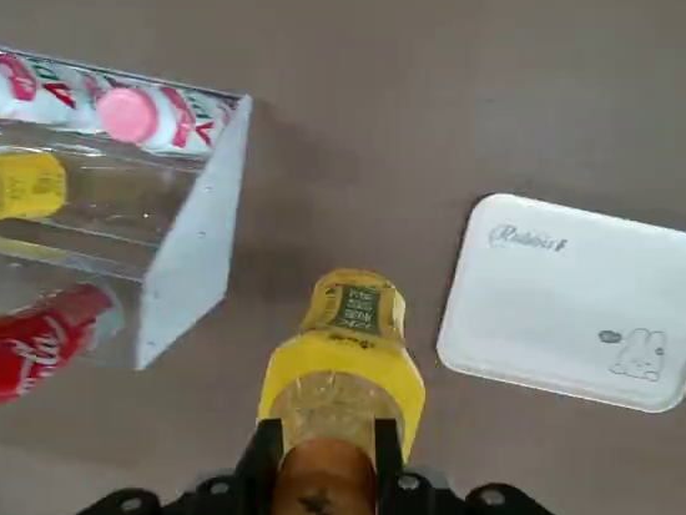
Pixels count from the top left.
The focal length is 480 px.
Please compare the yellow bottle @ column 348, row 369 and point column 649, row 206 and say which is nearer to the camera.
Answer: The closer one is the yellow bottle @ column 348, row 369.
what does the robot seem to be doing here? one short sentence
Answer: It seems to be gripping a bottle by its cap, likely to move it.
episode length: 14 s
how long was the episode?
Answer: 14 seconds
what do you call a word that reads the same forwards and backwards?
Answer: It's called a palindrome.
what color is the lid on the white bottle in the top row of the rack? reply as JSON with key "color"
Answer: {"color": "pink"}
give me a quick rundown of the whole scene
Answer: A gripper at the bottom holds a yellow-labelled bottle by its brownish-orange cap over a grey-brown surface. On the left is a clear divided rack with drink bottles in its rows, and on the right is a white rectangular tray-like item with a rabbit drawing.
